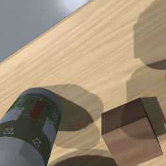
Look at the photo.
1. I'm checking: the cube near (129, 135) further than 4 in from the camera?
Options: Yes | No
Yes
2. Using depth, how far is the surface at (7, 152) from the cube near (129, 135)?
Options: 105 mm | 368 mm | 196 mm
105 mm
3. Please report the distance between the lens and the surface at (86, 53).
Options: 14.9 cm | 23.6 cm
23.6 cm
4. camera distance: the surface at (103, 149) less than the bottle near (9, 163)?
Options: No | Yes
No
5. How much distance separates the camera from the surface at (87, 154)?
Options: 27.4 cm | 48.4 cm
27.4 cm
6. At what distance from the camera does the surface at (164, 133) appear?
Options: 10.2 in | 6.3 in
10.2 in
